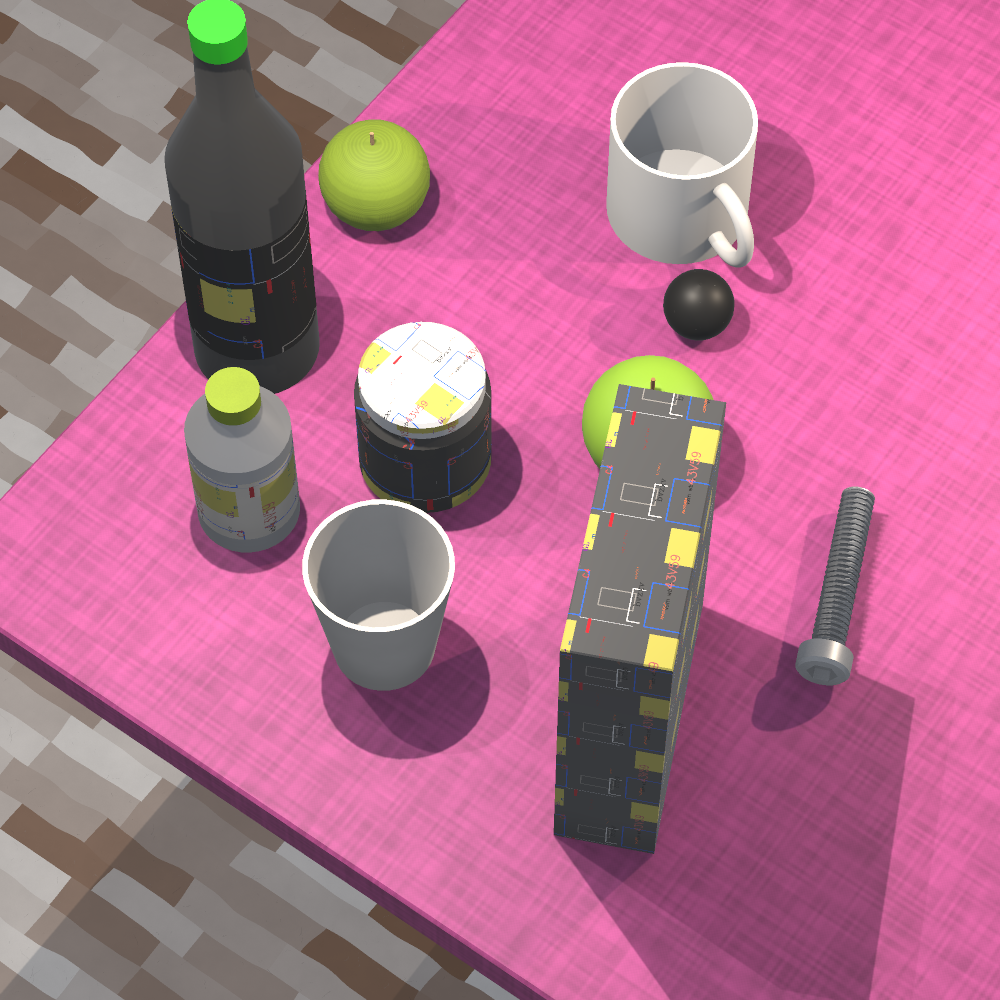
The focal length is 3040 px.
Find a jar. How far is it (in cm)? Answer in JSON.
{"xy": [423, 416], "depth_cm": 169.6}
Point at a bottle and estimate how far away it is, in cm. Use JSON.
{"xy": [242, 463], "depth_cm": 168.3}
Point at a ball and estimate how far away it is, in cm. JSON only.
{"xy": [698, 304], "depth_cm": 180.3}
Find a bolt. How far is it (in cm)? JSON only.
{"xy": [838, 593], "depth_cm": 172.0}
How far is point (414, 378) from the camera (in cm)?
170.9
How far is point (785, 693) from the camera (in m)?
1.71
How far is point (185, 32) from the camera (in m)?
2.96
